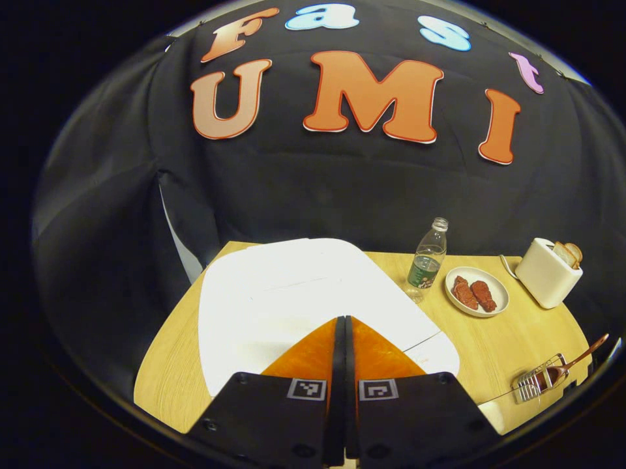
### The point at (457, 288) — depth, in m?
0.401 metres.

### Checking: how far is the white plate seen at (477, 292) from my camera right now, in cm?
38.0 centimetres.

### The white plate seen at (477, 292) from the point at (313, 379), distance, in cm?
51.9 centimetres.

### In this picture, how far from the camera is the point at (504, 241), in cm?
52.3 centimetres.

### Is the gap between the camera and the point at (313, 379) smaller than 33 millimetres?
No.

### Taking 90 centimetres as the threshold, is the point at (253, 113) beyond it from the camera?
No.

